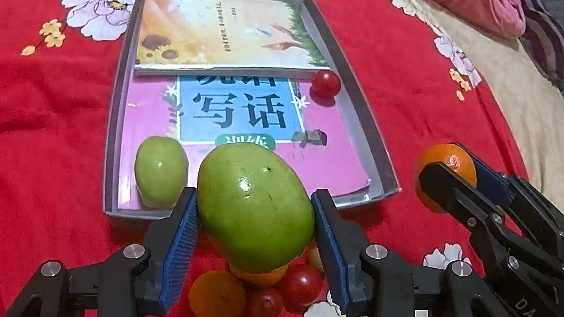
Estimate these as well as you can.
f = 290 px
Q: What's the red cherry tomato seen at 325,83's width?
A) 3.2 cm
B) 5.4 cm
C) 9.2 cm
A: A)
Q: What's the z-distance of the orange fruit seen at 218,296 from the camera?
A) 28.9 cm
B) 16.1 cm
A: B)
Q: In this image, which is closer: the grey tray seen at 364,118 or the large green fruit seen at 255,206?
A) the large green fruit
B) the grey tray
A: A)
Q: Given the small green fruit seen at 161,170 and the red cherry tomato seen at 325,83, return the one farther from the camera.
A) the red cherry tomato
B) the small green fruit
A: A)
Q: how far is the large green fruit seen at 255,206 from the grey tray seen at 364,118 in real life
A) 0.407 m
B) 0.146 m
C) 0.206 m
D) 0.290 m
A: C)
